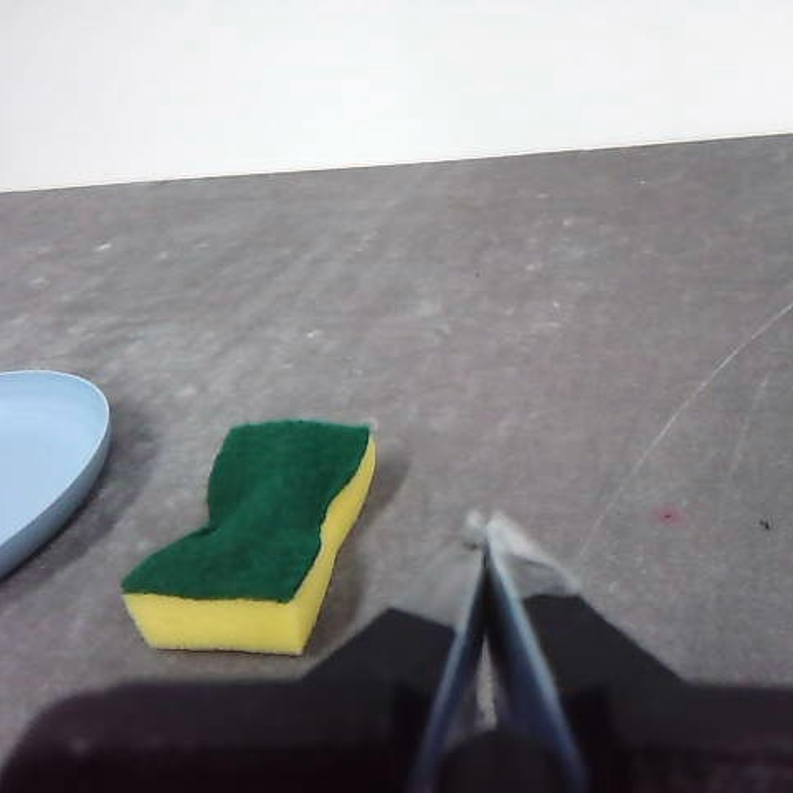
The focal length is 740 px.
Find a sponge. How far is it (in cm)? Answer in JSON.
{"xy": [240, 585], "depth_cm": 26.5}
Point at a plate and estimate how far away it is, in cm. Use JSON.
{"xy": [28, 438], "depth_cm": 40.8}
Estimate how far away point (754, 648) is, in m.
0.248
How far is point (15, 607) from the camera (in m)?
0.307
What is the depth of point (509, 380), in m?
0.406
